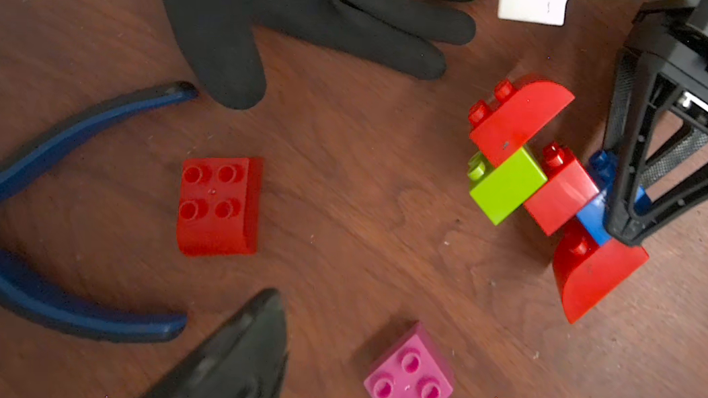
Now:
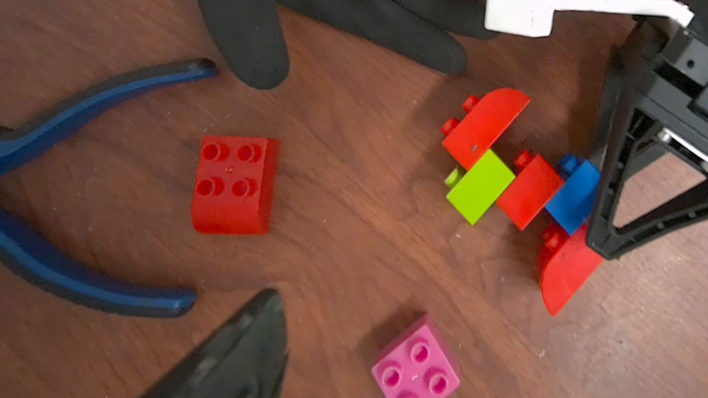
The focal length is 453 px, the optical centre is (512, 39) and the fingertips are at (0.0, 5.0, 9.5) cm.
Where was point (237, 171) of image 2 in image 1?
[220, 193]
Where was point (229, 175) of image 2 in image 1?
[212, 197]
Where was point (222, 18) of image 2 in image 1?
[197, 40]
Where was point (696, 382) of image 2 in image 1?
[691, 374]
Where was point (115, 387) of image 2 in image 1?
out of view
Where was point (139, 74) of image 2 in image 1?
[119, 100]
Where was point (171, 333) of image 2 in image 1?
[164, 356]
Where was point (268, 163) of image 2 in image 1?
[251, 182]
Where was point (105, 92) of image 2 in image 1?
[86, 120]
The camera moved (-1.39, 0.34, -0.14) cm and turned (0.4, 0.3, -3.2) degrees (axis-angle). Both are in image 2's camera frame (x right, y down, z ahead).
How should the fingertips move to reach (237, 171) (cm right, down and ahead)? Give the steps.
Same point in image 1: (220, 193)
Lens distortion: small
With the camera's turn undone = (220, 193) rotated by (-0.4, -0.3, 3.2) degrees = (208, 180)
Disparity in x = 208 - 237 = -29 px
Pixels from centre = 208 - 512 = -304 px
Depth = (focal length * move right - pixels from centre * move ahead) / disparity = (453 * (-1.39) - (-304) * (-0.14)) / (-29) = (-629.67 - 42.56) / (-29) = -672.23 / (-29) = 23.2 cm
Right of the camera ≈ -14.1 cm
Down from the camera ≈ 6.3 cm
From the fingertips = (right, down, depth) - fingertips = (-14.1, 6.3, 23.2) - (0.0, 5.0, 9.5) = (-14.1, 1.3, 13.7) cm
If I closed now, would that point be between the fingertips? no
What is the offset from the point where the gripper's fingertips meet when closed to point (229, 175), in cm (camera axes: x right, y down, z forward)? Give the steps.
Same point in image 1: (212, 197)
Lens distortion: small
With the camera's turn undone = (212, 197) rotated by (-0.4, -0.3, 3.2) degrees = (199, 184)
Disparity in x = 199 - 229 = -30 px
Pixels from centre = 199 - 512 = -313 px
Depth = (focal length * move right - pixels from centre * move ahead) / disparity = (453 * (-1.39) - (-313) * (-0.14)) / (-30) = (-629.67 - 43.82) / (-30) = -673.49 / (-30) = 22.4 cm
Right of the camera ≈ -14.0 cm
Down from the camera ≈ 6.3 cm
From the fingertips = (right, down, depth) - fingertips = (-14.0, 6.3, 22.4) - (0.0, 5.0, 9.5) = (-14.0, 1.3, 12.9) cm
If I closed now, would that point be between the fingertips? no
